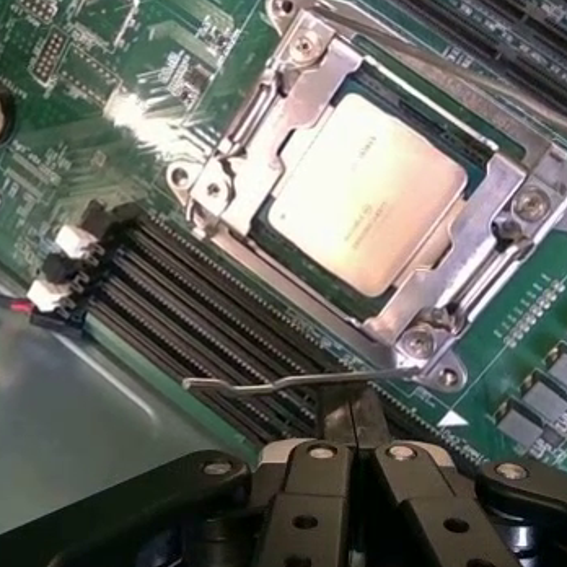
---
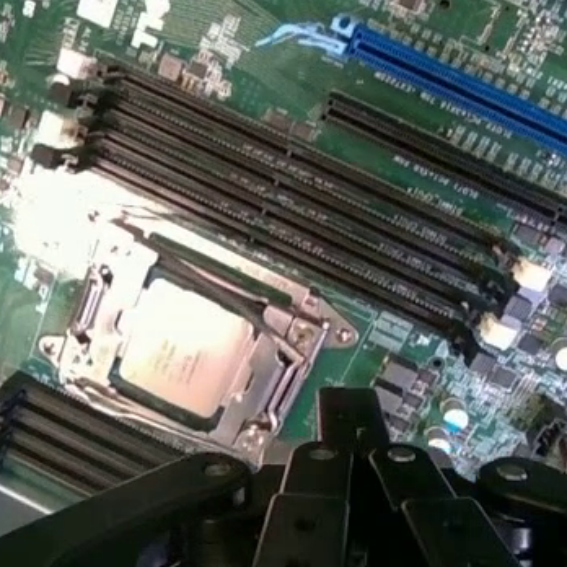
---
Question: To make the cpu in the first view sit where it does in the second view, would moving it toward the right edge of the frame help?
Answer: no

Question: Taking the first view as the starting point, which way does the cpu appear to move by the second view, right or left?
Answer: left

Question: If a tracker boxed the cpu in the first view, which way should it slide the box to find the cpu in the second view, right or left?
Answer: left

